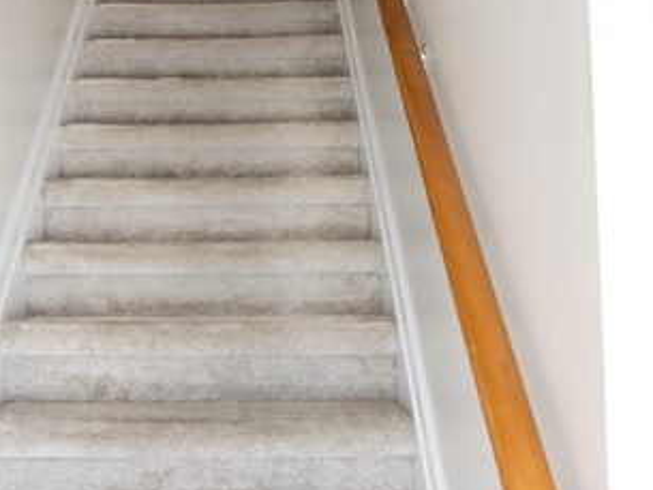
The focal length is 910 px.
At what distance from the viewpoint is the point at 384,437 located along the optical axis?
210 cm

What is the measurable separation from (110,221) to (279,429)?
1047mm

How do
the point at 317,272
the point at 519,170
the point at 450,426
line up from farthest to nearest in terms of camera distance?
the point at 317,272
the point at 450,426
the point at 519,170

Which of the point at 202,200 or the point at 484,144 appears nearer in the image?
the point at 484,144

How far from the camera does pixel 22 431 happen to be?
2013 mm

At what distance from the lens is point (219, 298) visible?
8.58 feet

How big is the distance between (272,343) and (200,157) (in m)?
0.93

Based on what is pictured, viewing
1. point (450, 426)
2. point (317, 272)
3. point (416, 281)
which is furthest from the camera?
point (317, 272)

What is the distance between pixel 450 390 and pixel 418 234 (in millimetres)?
444

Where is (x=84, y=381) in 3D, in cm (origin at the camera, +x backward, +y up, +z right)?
(-232, -36, -63)

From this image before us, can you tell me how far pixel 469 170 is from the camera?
171cm

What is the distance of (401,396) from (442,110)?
0.76m

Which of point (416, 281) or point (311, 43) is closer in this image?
point (416, 281)

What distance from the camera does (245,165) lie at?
3035mm

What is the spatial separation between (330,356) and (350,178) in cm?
68

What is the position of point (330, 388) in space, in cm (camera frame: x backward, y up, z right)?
(-239, -37, 1)

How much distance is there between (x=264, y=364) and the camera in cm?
236

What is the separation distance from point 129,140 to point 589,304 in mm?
2162

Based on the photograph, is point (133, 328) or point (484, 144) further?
point (133, 328)

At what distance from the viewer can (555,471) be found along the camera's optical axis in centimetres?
132

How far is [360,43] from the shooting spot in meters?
3.15

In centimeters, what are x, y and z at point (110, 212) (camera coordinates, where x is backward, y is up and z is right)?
(-283, 10, -68)

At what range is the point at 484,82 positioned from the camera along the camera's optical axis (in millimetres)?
1613
